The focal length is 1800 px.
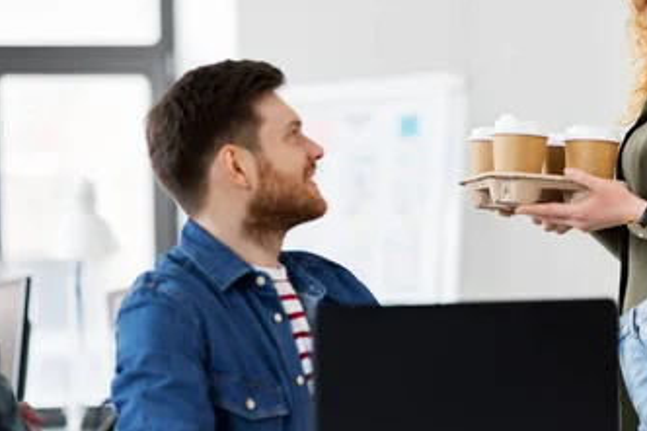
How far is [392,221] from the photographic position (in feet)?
19.2

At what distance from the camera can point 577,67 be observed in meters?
6.12

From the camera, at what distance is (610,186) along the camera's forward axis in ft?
9.65

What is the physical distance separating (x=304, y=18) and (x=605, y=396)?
4.16 metres

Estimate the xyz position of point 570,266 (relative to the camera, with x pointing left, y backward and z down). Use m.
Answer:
(-0.84, -6.13, 0.17)

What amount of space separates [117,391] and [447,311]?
489 millimetres

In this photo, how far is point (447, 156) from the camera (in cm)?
580

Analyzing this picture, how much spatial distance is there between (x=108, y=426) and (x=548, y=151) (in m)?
1.66

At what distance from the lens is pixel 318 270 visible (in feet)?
8.58

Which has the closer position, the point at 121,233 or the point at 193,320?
the point at 193,320

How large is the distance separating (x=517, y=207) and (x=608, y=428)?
946mm

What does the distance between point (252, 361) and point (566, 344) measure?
499 mm

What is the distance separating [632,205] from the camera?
2.93 metres

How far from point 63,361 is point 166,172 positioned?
12.6 ft

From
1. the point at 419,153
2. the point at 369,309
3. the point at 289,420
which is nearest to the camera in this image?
the point at 369,309

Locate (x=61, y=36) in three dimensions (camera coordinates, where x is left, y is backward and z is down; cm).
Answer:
(97, -662, -66)

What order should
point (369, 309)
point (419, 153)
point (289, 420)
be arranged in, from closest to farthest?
1. point (369, 309)
2. point (289, 420)
3. point (419, 153)

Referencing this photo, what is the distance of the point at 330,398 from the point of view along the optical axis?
6.50 feet

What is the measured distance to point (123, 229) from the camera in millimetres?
6626

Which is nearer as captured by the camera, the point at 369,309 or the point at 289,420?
the point at 369,309

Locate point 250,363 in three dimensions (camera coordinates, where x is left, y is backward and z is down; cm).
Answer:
(10, -240, 20)

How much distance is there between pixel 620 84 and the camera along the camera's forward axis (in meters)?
6.10

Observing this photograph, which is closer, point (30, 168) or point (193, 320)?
point (193, 320)
